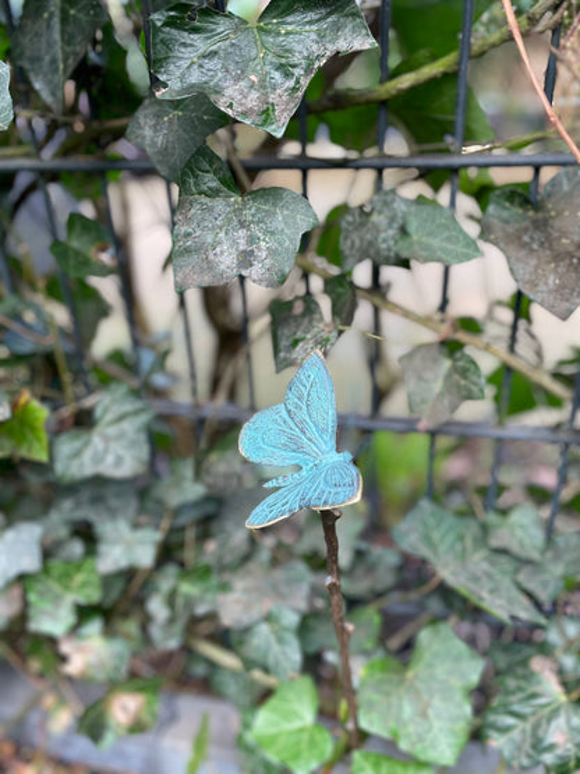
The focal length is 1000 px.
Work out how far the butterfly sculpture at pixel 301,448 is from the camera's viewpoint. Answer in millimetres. 462 millimetres.
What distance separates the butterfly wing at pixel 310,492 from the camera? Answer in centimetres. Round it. 43 centimetres.
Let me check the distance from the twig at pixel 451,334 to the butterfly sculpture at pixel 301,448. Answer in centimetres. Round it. 17 centimetres.
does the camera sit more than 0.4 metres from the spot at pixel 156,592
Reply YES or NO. YES.
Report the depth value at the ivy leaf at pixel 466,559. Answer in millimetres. 646 millimetres.
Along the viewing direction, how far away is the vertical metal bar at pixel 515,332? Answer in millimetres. 608 millimetres.
